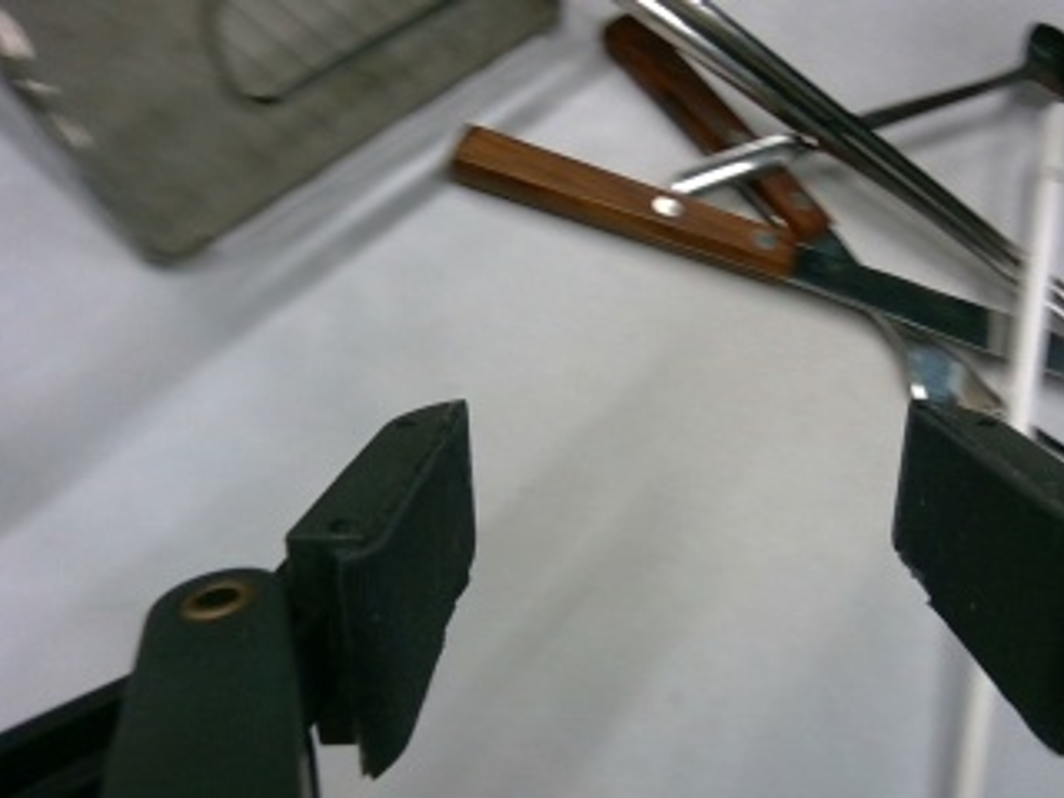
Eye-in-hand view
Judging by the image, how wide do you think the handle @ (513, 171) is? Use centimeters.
1.5cm
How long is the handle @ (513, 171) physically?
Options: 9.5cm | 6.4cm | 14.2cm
9.5cm
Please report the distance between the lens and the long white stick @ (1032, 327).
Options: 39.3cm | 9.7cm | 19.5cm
19.5cm
